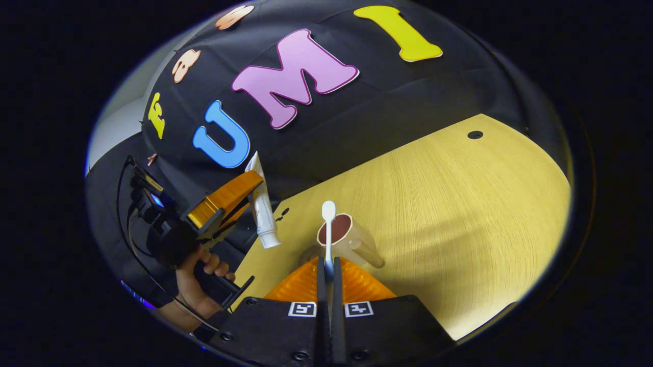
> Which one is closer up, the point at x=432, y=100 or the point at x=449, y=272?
the point at x=449, y=272
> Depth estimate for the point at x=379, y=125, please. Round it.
48 cm
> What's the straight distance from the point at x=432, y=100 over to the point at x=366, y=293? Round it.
57 cm
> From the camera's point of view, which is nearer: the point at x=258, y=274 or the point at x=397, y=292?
the point at x=397, y=292
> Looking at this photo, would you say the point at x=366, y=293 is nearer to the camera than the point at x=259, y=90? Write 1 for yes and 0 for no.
1
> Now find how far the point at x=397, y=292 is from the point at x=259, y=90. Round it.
68 cm
